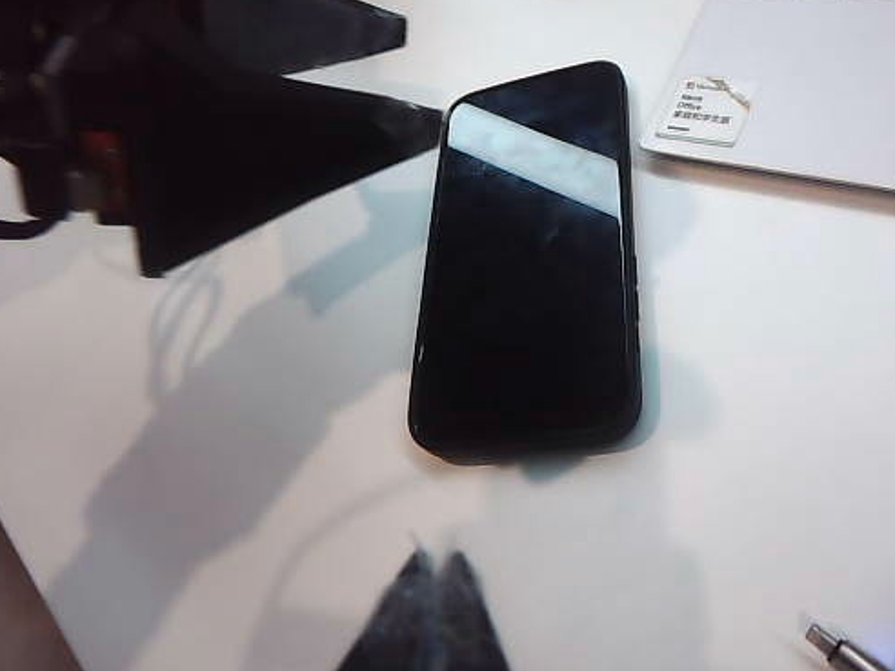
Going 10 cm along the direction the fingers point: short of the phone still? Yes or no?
Yes
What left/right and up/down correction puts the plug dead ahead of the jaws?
Right 9.0 cm; down 11.1 cm
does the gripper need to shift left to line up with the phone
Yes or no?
No
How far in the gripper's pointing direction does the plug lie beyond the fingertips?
6.2 cm
